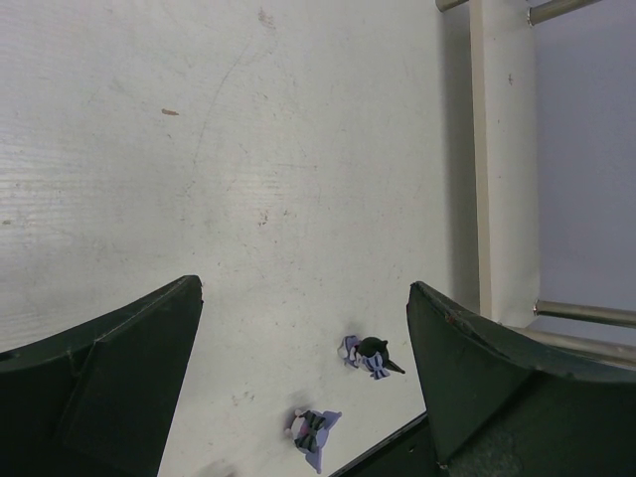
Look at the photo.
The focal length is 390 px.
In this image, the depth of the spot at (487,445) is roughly 0.079m.
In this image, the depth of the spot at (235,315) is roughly 0.320m.
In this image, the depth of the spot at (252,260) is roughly 0.331m.
